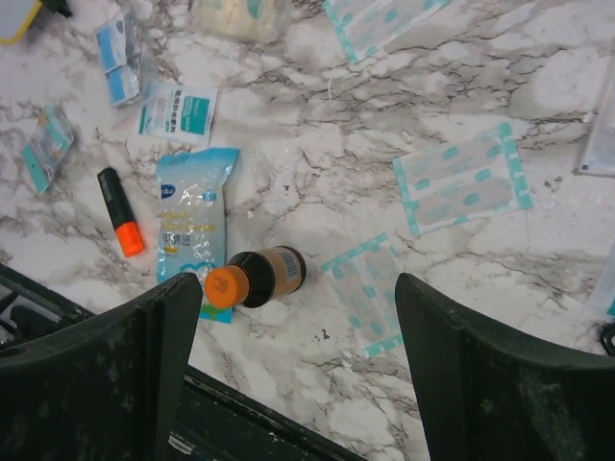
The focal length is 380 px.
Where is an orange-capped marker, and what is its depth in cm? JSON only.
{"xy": [118, 206], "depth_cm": 41.8}
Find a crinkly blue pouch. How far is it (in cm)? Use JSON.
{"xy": [190, 178], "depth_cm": 36.4}
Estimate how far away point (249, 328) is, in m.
0.372
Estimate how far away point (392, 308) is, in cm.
31.3
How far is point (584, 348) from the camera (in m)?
0.261
